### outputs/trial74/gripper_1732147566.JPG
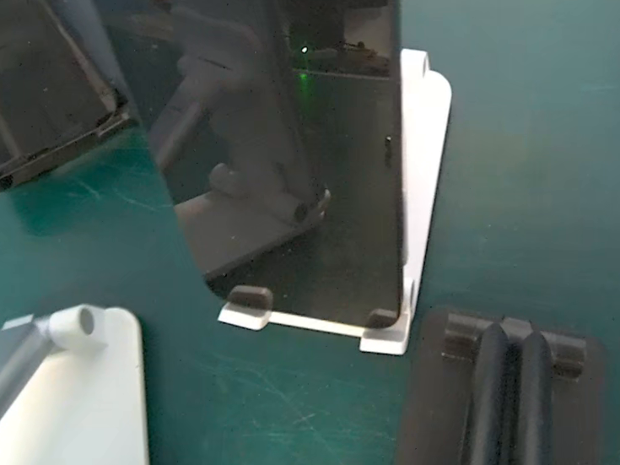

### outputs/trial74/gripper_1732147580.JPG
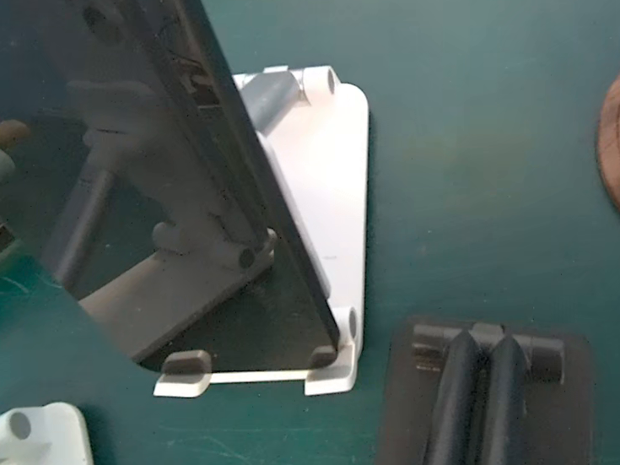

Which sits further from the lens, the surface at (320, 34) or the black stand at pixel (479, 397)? the surface at (320, 34)
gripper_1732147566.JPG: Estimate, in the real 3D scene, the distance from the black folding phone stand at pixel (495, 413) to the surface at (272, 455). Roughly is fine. 9 cm
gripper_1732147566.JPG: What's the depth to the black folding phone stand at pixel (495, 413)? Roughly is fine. 16 cm
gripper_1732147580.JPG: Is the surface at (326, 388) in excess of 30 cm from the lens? no
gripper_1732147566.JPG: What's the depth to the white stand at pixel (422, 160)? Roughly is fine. 23 cm
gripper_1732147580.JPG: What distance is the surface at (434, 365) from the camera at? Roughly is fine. 19 cm
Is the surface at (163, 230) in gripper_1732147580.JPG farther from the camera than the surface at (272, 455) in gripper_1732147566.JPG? no
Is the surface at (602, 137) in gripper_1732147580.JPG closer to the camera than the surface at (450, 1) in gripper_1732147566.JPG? yes
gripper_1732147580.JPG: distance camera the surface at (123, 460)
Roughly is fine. 23 cm
